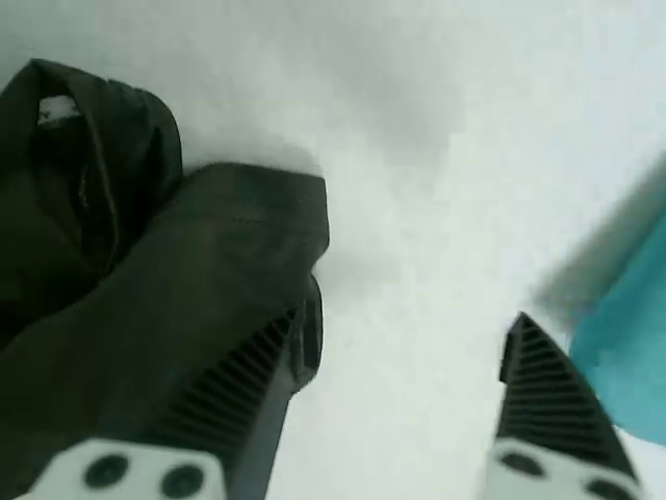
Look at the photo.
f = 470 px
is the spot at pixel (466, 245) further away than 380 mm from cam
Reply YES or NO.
NO

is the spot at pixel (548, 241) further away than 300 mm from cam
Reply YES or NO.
NO

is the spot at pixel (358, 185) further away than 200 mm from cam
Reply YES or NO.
NO

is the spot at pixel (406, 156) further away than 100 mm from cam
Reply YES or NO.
YES

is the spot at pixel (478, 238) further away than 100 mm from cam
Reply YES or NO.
YES

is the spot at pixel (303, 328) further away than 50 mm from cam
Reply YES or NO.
YES

